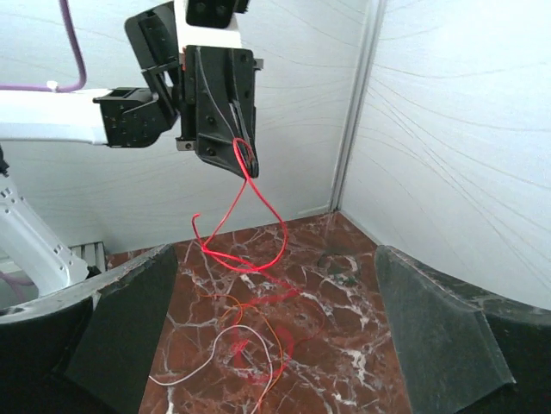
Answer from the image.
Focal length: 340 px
How much distance separates the camera from the point at (250, 260)? [cm] Leave out the unit.
85.8
Say the depth of the point at (158, 277). [cm] Leave out the unit.
12.4
What depth would a depth sensor at the camera report for the point at (492, 17)? [cm] Leave out the unit.
62.5
In three-dimensional space, how far apart are the point at (359, 250) and the point at (375, 90)? [cm] Leave out the unit.
44.3
does the point at (359, 250) sit further than 200 centimeters away from the lens
True or false?
False.
